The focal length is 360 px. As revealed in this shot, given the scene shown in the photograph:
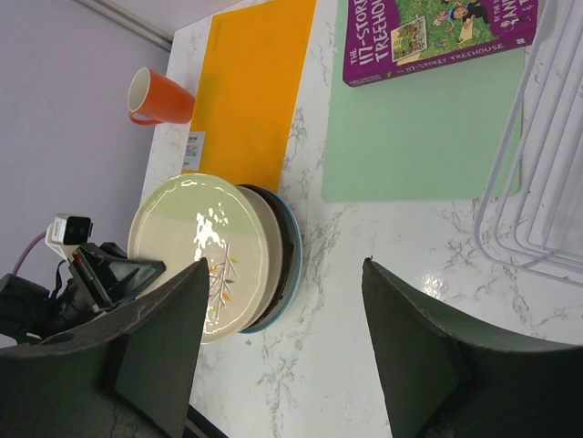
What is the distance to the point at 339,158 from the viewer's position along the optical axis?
0.448 metres

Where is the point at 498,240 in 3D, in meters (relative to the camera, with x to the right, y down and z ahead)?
(0.188, 0.019, 0.319)

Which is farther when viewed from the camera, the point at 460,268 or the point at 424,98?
the point at 424,98

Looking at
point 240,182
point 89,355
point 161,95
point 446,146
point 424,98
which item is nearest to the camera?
point 89,355

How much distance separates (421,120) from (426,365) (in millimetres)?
352

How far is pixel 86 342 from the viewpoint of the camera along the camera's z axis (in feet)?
0.230

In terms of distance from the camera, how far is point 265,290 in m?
0.410

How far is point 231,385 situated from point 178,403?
1.484 ft

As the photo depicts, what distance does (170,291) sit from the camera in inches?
4.28

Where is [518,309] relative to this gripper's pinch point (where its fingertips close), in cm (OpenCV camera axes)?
(19.7, 5.6, 15.2)

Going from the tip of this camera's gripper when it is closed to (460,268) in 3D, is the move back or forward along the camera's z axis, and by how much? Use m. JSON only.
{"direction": "forward", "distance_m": 0.187}

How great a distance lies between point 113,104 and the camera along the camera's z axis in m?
0.775

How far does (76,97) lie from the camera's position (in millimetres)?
720

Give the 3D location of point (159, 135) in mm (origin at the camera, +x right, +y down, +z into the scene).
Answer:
(-283, -183, 774)

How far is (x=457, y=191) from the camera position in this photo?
348 mm

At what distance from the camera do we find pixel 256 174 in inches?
21.45

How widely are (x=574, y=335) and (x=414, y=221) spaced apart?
0.160m

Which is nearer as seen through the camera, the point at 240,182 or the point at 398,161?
the point at 398,161

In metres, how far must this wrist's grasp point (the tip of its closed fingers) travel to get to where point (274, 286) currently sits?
0.284

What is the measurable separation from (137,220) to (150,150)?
0.369 meters

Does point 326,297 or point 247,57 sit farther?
point 247,57

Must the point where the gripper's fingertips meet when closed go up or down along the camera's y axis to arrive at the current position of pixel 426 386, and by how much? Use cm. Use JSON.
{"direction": "down", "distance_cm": 1.7}

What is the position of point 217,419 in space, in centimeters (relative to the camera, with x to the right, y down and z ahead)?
(-10.8, 29.7, 52.7)

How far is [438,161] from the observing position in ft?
1.195

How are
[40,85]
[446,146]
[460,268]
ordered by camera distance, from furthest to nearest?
[40,85]
[446,146]
[460,268]

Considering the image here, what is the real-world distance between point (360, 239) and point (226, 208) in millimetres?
160

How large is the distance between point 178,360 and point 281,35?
55.6cm
